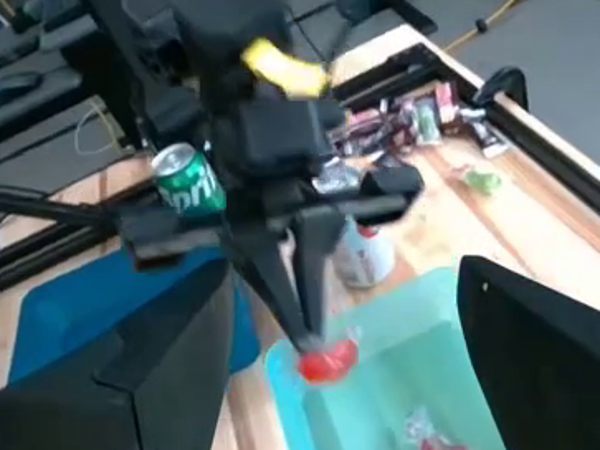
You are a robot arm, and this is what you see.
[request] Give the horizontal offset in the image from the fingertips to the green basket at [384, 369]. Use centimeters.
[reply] Best guess: 6.2 cm right.
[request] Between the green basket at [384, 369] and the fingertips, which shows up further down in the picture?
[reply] In the picture, the green basket at [384, 369] appears further down.
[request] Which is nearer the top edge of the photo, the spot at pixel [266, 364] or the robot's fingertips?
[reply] The robot's fingertips are closer to the top edge than the spot at pixel [266, 364].
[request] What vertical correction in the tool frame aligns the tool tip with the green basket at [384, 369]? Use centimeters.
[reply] It's 27.0 cm down in the gripper's frame.
